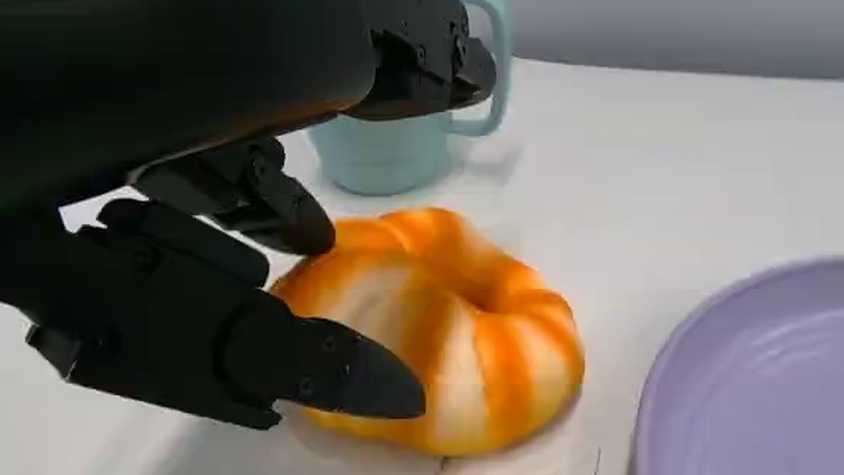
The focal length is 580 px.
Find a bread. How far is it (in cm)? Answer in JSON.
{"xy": [447, 329], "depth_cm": 17.1}
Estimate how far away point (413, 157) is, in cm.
28.5
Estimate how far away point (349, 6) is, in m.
0.083
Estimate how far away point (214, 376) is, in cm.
9.8
